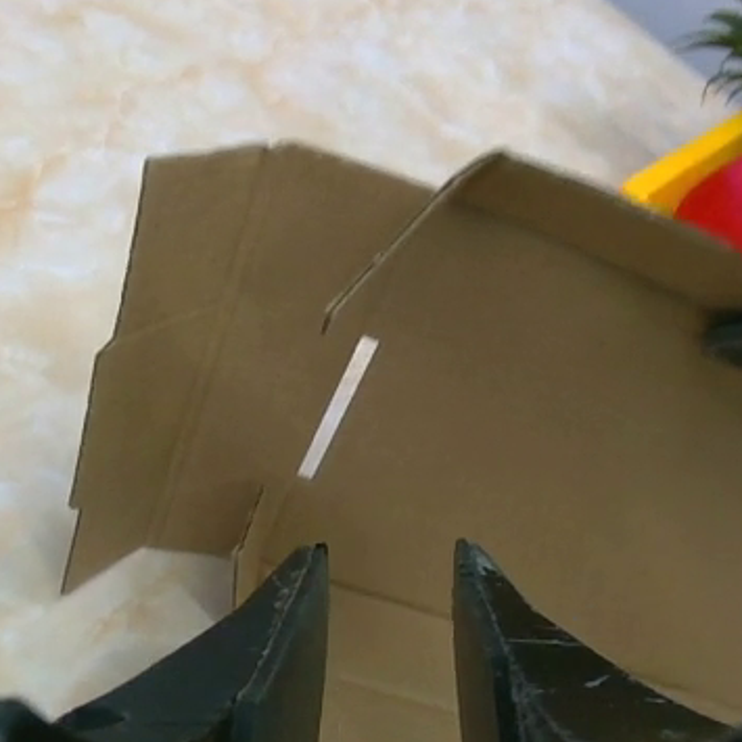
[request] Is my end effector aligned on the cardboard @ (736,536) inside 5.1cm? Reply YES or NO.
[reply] NO
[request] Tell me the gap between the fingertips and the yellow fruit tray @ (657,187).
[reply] 26.5cm
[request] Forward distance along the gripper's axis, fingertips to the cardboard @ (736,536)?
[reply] 4.5cm
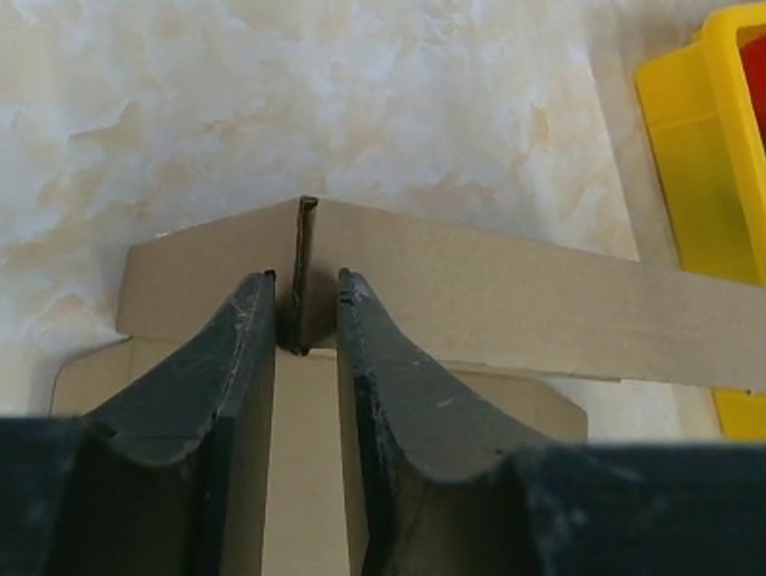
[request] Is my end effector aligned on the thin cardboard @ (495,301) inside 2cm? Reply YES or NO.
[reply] NO
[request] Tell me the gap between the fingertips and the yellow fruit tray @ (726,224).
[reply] 32.3cm
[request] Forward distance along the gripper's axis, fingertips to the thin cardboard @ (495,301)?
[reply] 0.8cm
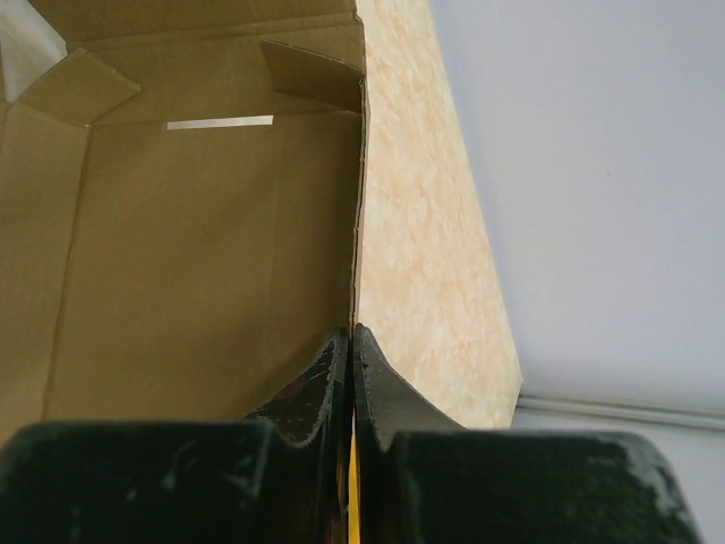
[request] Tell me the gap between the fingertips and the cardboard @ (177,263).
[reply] 7.9cm
